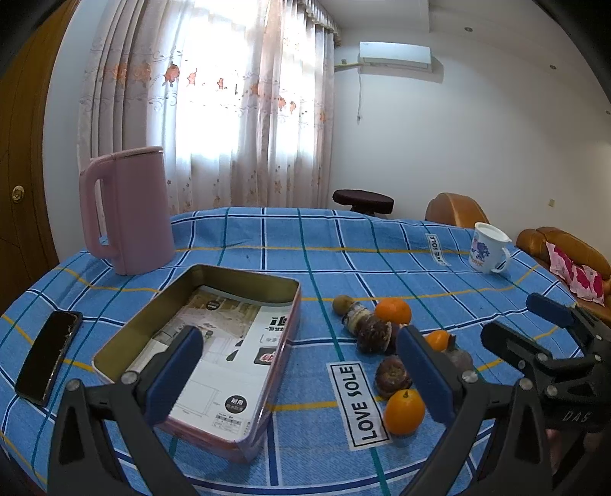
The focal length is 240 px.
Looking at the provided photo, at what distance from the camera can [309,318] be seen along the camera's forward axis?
0.282m

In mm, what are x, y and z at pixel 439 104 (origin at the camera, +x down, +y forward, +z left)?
(-1682, 1744, -1511)

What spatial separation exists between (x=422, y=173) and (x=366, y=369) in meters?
2.556

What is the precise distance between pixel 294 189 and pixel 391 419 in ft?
6.898

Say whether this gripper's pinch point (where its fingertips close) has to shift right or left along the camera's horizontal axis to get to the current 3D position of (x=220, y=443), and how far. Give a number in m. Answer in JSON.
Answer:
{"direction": "left", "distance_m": 0.047}

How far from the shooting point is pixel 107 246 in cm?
29.0

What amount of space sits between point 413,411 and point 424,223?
1.616 ft

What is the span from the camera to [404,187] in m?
2.299

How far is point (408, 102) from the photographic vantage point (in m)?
1.893

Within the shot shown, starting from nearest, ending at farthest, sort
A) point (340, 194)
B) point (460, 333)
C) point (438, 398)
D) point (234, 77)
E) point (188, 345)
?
point (438, 398)
point (188, 345)
point (460, 333)
point (234, 77)
point (340, 194)

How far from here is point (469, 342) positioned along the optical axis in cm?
23.5

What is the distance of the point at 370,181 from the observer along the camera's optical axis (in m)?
2.440

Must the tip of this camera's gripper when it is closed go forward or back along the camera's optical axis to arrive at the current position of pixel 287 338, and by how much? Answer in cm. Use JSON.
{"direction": "forward", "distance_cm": 7.8}

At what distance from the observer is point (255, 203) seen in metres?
1.493

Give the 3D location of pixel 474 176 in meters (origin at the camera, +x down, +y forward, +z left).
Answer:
(-0.921, 1.882, -1.912)

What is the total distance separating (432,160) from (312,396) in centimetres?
263.8

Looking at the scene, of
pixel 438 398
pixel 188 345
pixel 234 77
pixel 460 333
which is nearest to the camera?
pixel 438 398

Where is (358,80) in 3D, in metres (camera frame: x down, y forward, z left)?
(-2.064, 2.009, -0.681)

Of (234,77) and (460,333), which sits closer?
(460,333)

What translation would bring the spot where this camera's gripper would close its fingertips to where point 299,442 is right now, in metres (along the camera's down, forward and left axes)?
(0.106, 0.010, -0.001)

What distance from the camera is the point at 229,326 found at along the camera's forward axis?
0.844 feet

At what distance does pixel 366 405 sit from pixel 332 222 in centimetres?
38.0

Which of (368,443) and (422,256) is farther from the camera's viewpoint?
(422,256)

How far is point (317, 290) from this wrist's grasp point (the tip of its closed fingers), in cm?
21.0

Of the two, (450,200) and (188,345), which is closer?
(188,345)

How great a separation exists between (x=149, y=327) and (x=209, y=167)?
45.83 inches

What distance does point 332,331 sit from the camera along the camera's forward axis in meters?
0.261
